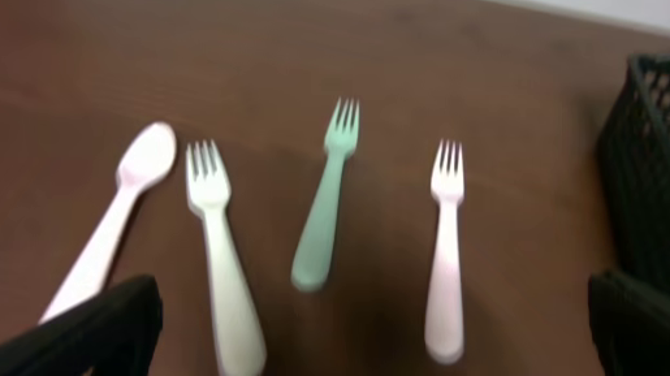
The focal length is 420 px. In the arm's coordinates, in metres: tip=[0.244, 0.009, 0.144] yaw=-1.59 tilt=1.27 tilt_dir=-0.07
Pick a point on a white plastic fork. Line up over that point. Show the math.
White plastic fork: pixel (442, 319)
Where the gripper would land: below the picture
Offset right in the picture ≈ 0.058 m
Offset up in the picture ≈ 0.063 m
Picture right, in the arm's axes = (cos(yaw), sin(yaw)) = (cos(-1.59), sin(-1.59)) = (-0.019, -1.000)
Picture up, in the arm's axes = (-sin(yaw), cos(yaw)) = (1.000, -0.019)
Move = offset right · picture right + offset up · picture up = 0.058 · (-0.019, -1.000) + 0.063 · (1.000, -0.019) = (0.062, -0.059) m
Target = tip + move = (0.244, 0.009) + (0.062, -0.059) = (0.306, -0.050) m
Distance to move = √(0.062² + (-0.059)²) = 0.086 m
Already lined up (within 0.02 m)? 0.086 ≥ 0.02, so no
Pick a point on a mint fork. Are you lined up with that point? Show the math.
Mint fork: pixel (312, 256)
Where the gripper would land: below the picture
Offset right in the picture ≈ -0.023 m
Offset up in the picture ≈ 0.098 m
Picture right, in the arm's axes = (cos(yaw), sin(yaw)) = (cos(-1.59), sin(-1.59)) = (-0.019, -1.000)
Picture up, in the arm's axes = (-sin(yaw), cos(yaw)) = (1.000, -0.019)
Move = offset right · picture right + offset up · picture up = -0.023 · (-0.019, -1.000) + 0.098 · (1.000, -0.019) = (0.098, 0.021) m
Target = tip + move = (0.244, 0.009) + (0.098, 0.021) = (0.342, 0.030) m
Distance to move = √(0.098² + 0.021²) = 0.100 m
Lined up (within 0.02 m)? 0.100 ≥ 0.02, so no
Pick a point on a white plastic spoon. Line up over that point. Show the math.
White plastic spoon: pixel (147, 159)
Where the gripper would land: below the picture
Offset right in the picture ≈ -0.149 m
Offset up in the picture ≈ 0.162 m
Picture right, in the arm's axes = (cos(yaw), sin(yaw)) = (cos(-1.59), sin(-1.59)) = (-0.019, -1.000)
Picture up, in the arm's axes = (-sin(yaw), cos(yaw)) = (1.000, -0.019)
Move = offset right · picture right + offset up · picture up = -0.149 · (-0.019, -1.000) + 0.162 · (1.000, -0.019) = (0.165, 0.146) m
Target = tip + move = (0.244, 0.009) + (0.165, 0.146) = (0.409, 0.155) m
Distance to move = √(0.165² + 0.146²) = 0.220 m
Already lined up (within 0.02 m)? 0.220 ≥ 0.02, so no
